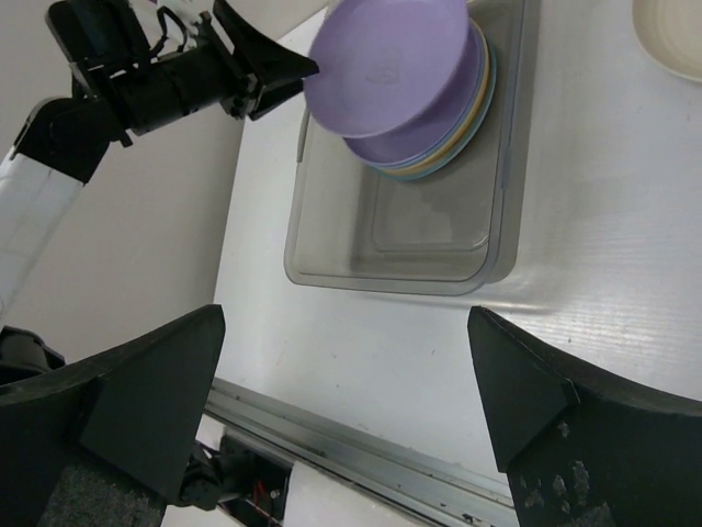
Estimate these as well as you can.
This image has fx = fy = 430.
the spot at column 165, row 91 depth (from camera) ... 38.7 cm.
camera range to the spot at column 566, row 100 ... 41.8 cm.
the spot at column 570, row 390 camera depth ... 7.8 cm.
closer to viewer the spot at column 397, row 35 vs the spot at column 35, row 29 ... The spot at column 397, row 35.
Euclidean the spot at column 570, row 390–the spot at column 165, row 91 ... 41.6 cm.
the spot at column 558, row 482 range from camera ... 8.1 cm.
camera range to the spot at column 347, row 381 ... 56.3 cm.
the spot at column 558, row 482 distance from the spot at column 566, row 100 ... 42.4 cm.
